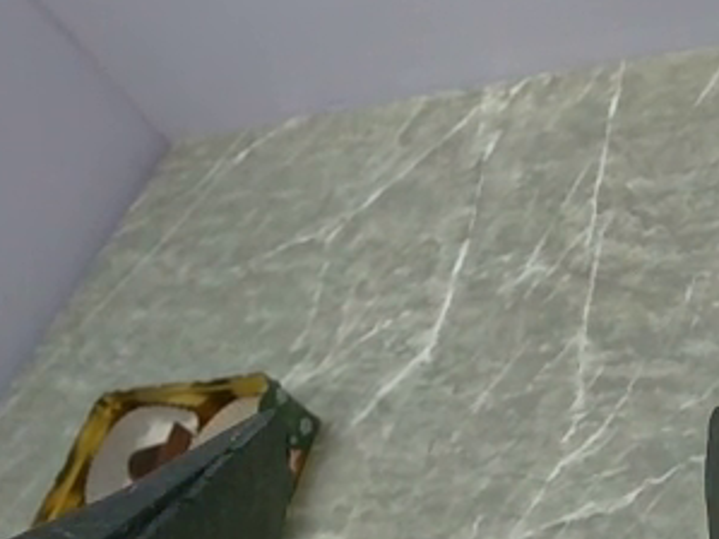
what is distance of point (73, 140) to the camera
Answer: 998 mm
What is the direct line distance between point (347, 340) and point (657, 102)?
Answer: 271 mm
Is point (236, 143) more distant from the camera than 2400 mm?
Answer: Nope
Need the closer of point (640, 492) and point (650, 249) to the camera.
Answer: Point (640, 492)
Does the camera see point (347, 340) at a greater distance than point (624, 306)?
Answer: Yep
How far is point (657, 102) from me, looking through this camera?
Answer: 635 mm
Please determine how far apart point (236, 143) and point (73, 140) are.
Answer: 163 mm
